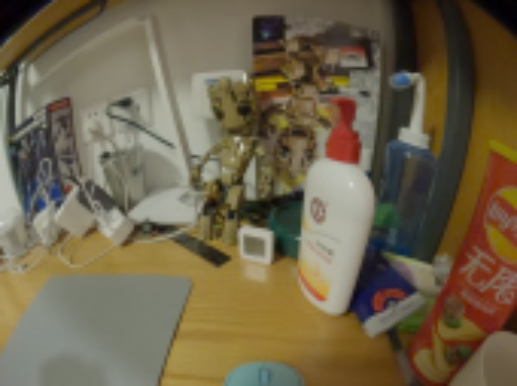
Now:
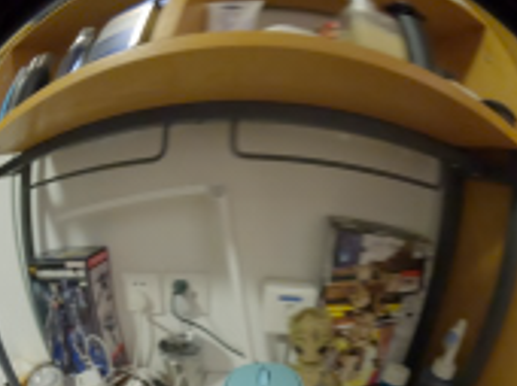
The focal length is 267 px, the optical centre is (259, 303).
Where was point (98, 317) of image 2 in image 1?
[55, 150]
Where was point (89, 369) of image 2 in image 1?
[46, 203]
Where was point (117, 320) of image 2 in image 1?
[76, 155]
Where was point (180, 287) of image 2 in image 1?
[125, 104]
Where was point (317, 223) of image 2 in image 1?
[249, 26]
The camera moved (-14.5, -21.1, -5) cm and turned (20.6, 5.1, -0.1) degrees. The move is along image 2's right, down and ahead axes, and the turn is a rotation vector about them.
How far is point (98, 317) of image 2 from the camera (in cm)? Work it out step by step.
Match in image 1: (55, 150)
Lens distortion: too large to triangulate
Estimated depth ≈ 45.0 cm
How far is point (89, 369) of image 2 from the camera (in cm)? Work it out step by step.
Match in image 1: (46, 203)
Lens distortion: too large to triangulate
Estimated depth ≈ 49.1 cm
